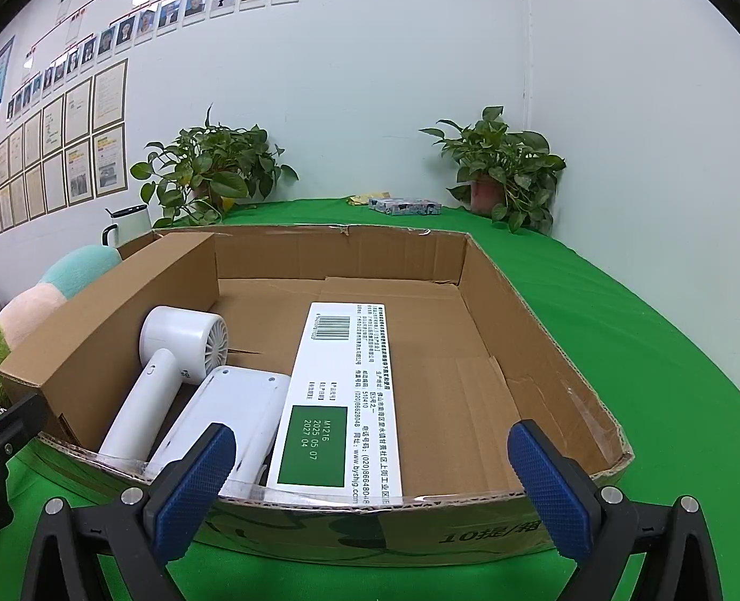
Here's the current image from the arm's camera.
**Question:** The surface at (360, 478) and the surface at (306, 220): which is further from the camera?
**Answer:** Checking the surface at (360, 478) against the surface at (306, 220), the farther from the camera turns out to be the surface at (306, 220).

